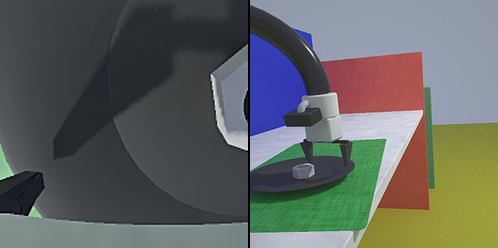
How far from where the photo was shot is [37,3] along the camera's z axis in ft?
0.33

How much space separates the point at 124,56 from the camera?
0.11 meters

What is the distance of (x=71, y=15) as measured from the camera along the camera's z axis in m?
0.10

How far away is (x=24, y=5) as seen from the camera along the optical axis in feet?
0.33

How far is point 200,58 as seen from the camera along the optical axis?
0.11m

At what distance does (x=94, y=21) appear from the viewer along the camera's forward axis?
0.352 feet

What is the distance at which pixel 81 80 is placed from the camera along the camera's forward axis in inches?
4.51

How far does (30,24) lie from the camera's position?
104 millimetres

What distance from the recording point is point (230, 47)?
107 mm
